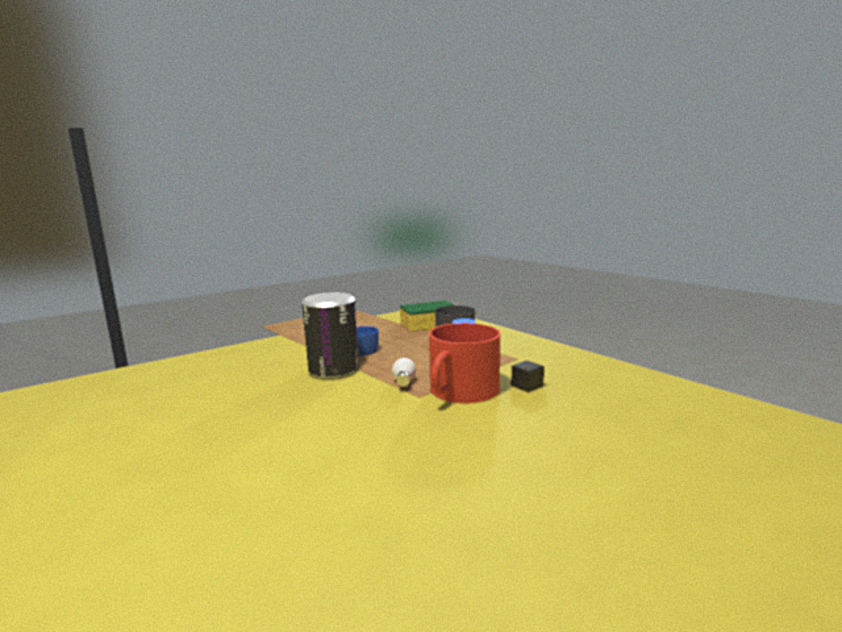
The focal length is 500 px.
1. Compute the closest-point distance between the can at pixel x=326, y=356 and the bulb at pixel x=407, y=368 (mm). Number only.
63
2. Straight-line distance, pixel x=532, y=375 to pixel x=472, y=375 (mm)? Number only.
85
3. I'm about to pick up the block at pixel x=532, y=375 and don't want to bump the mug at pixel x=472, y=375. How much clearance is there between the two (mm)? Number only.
16
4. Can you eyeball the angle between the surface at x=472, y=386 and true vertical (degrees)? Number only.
0
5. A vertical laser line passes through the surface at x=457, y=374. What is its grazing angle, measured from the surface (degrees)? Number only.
0
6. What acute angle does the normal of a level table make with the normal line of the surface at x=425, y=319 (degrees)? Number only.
89
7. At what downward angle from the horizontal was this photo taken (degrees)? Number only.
15
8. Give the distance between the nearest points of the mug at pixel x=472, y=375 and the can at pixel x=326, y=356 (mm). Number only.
118
